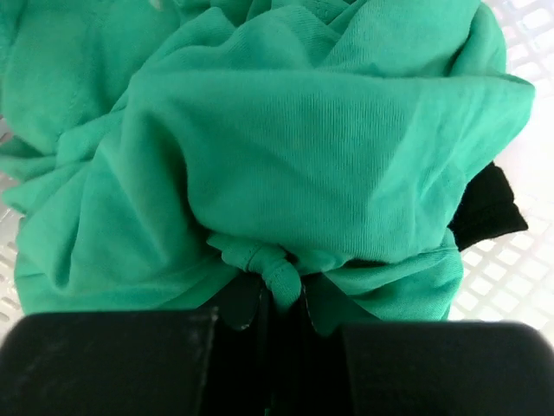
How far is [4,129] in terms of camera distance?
0.512ft

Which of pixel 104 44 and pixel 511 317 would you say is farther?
pixel 511 317

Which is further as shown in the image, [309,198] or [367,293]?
[367,293]

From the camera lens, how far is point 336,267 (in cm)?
10.0

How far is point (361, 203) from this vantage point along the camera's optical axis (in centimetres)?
9.1

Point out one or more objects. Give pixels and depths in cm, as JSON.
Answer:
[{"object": "green garment", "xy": [304, 147], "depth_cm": 8.9}, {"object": "black cloth", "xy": [489, 204], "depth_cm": 17.6}]

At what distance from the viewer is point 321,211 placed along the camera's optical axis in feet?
0.304

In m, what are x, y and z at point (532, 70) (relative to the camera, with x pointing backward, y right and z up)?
(-0.154, 0.116, 0.063)

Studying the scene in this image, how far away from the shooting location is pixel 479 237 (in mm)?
177

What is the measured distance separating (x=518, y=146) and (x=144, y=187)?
0.195 meters

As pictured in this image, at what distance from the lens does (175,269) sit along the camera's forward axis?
4.53 inches

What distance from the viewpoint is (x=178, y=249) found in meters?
0.111

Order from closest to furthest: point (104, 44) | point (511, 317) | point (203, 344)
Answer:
point (203, 344), point (104, 44), point (511, 317)

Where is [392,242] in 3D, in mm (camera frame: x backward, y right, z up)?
(-99, 32, -10)

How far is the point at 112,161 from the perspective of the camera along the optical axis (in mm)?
108

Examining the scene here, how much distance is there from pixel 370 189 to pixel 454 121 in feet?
0.113

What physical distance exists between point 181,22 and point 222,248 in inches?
3.96

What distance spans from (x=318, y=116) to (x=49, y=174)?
121mm
